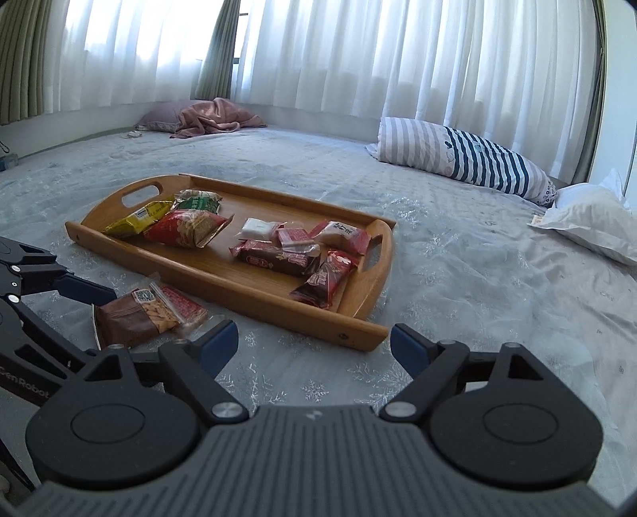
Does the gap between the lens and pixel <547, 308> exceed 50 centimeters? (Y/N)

N

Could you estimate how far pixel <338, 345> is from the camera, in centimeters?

21.9

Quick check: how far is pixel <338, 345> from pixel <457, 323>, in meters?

0.121

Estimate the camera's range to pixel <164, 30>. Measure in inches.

40.1

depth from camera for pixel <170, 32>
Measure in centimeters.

106.4

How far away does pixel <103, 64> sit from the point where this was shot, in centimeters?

80.9

